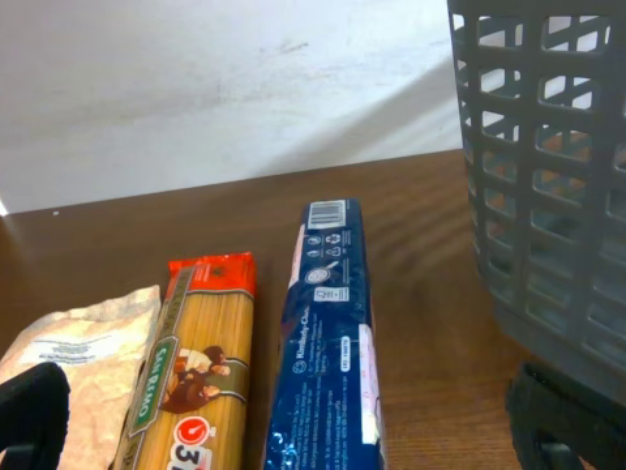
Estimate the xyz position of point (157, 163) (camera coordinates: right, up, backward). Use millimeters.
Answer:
(-234, 106, -628)

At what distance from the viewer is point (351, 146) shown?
1.999ft

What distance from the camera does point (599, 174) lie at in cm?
18.5

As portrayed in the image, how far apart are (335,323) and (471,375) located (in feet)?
0.371

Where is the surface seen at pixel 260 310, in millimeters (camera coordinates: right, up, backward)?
(-48, -68, -382)

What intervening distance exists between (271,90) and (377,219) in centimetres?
23.5

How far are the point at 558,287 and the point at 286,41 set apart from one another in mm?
438

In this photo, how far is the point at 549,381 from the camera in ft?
0.261

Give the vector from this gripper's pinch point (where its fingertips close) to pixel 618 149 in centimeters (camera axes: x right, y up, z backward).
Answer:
(13.2, 7.0, -8.4)

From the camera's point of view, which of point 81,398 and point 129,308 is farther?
point 129,308

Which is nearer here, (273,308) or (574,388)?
(574,388)

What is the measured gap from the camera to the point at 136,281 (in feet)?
1.487

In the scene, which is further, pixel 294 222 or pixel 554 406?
pixel 294 222

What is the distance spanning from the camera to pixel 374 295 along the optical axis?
37.4 centimetres

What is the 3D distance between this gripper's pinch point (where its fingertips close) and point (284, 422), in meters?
0.117

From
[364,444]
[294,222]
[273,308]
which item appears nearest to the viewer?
[364,444]

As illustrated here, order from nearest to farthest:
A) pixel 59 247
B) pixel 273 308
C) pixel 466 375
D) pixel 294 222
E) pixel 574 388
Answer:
pixel 574 388
pixel 466 375
pixel 273 308
pixel 294 222
pixel 59 247

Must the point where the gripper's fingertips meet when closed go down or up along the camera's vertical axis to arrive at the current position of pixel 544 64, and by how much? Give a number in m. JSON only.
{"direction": "up", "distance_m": 0.107}

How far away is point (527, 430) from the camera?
84mm

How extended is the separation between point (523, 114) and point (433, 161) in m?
0.391

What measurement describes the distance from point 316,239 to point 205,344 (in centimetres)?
11.4

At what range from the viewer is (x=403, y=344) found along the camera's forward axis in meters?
0.323

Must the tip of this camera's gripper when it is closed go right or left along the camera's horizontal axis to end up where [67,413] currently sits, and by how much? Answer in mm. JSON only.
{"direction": "left", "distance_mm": 45}

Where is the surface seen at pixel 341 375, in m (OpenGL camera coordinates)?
(0.014, -0.071, -0.216)

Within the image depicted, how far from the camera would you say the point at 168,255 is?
487mm

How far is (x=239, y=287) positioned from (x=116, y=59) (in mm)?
384

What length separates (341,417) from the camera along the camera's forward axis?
0.644 ft
